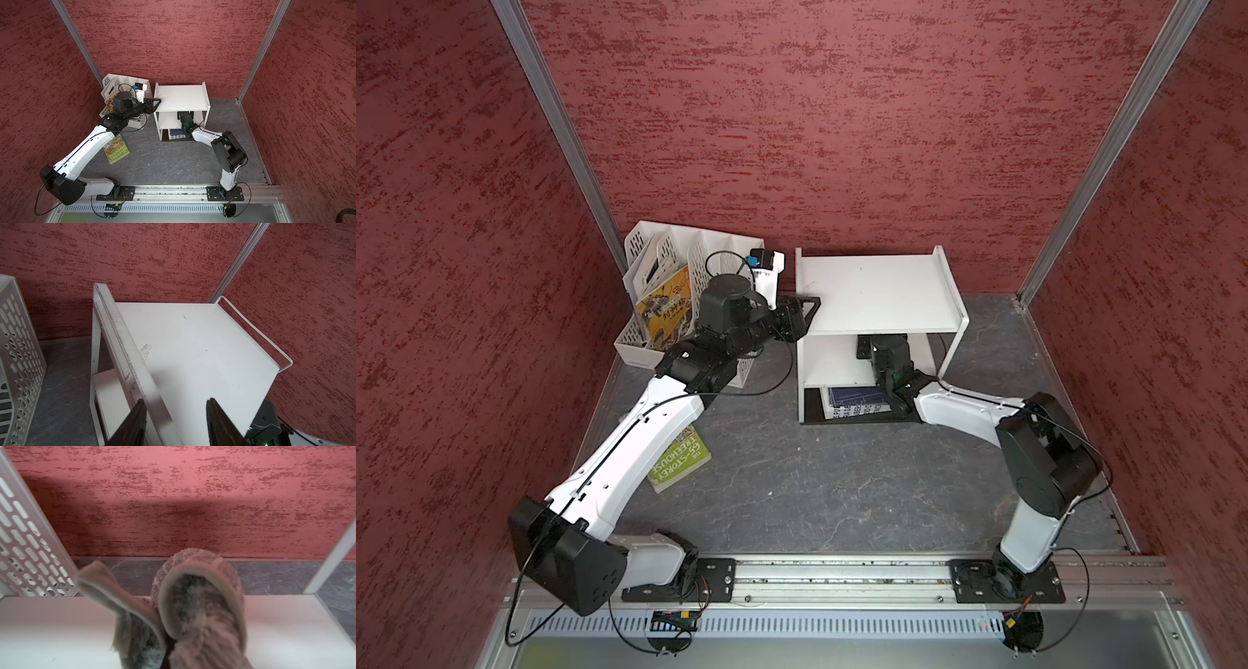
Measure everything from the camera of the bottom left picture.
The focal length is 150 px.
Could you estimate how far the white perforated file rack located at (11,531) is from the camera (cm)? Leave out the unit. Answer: 23.5
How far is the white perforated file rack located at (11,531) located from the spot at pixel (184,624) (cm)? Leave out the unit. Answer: 30.9
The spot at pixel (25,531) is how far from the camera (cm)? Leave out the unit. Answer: 25.2
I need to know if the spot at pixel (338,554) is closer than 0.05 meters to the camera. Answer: no
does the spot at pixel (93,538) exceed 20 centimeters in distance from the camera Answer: yes
